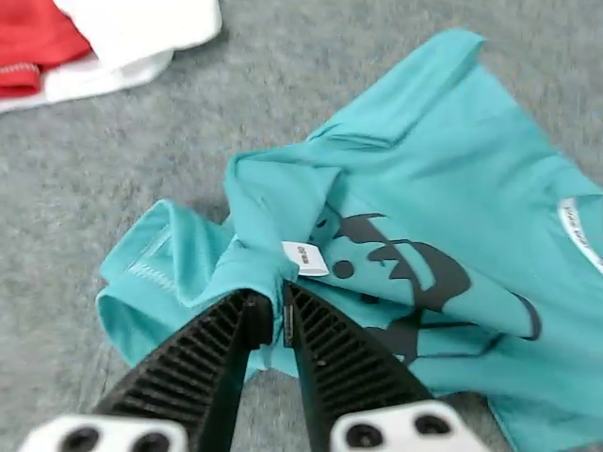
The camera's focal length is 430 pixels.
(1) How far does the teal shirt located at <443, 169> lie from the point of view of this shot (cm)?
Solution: The range from the camera to the teal shirt located at <443, 169> is 23 centimeters.
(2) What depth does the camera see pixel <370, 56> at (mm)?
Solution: Pixel <370, 56> sits 276 millimeters from the camera.
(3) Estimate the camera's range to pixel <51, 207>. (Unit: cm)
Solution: The depth of pixel <51, 207> is 25 centimeters.
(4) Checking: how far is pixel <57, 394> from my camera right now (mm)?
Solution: From the viewpoint of this photo, pixel <57, 394> is 227 millimeters away.
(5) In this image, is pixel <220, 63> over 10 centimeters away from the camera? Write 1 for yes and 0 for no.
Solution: 1
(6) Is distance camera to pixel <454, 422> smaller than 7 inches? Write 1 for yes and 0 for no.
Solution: 1
